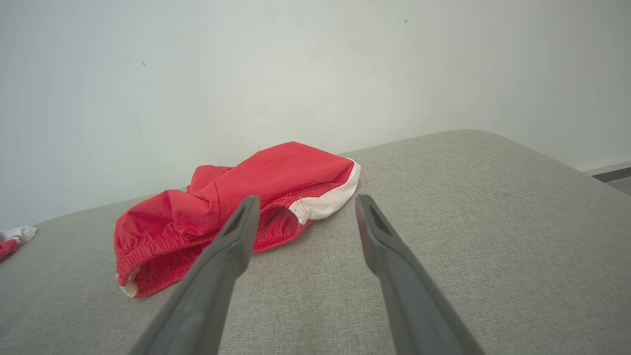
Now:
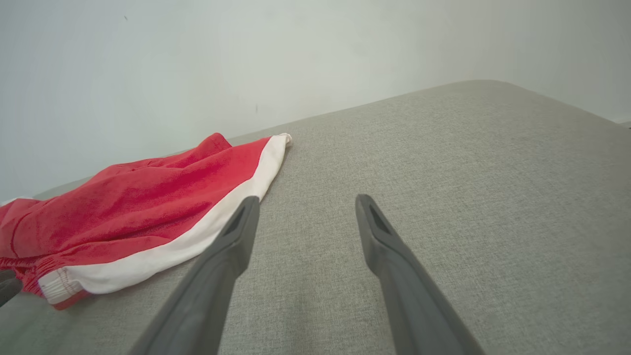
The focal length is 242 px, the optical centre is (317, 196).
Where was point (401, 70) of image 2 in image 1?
[395, 117]
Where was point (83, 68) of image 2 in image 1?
[98, 107]
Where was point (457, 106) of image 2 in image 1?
[446, 157]
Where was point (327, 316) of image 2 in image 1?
out of view
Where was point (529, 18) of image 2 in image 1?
[512, 72]
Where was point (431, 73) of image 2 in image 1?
[423, 120]
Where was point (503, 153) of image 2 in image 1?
[486, 208]
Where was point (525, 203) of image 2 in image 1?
[505, 261]
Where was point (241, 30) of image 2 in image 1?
[249, 79]
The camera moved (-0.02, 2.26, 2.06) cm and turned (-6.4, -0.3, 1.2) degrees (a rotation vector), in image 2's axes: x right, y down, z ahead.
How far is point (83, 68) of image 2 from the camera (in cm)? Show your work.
In image 1: (98, 107)
Lens distortion: too large to triangulate
Depth ≈ 51.7 cm
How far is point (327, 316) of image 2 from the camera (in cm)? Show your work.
In image 1: out of view, so can't triangulate
Depth ≈ 15.5 cm
